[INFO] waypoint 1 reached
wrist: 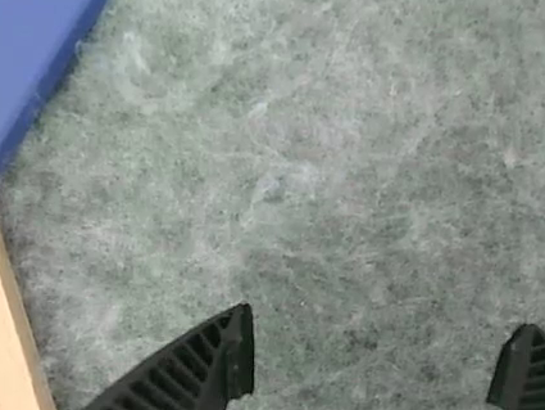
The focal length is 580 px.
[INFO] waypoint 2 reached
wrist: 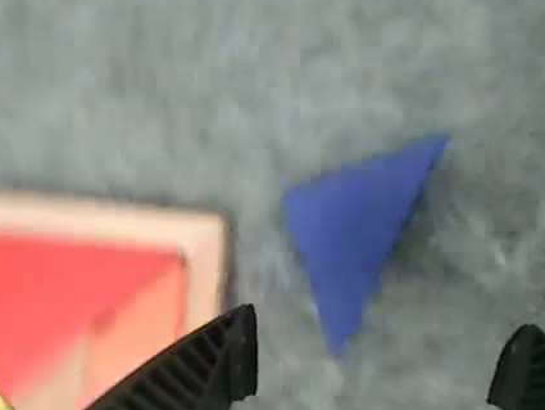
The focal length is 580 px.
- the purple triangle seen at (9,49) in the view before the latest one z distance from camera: 15.0 cm.
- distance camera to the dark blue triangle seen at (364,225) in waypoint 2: 16.4 cm.
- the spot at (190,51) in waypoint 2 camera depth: 18.3 cm.
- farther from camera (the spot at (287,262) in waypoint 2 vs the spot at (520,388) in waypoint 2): The spot at (287,262) in waypoint 2.
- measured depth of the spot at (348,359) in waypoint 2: 17.1 cm.
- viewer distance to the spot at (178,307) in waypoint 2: 16.9 cm.
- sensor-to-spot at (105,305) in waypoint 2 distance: 17.2 cm.
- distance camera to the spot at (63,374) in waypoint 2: 17.3 cm.
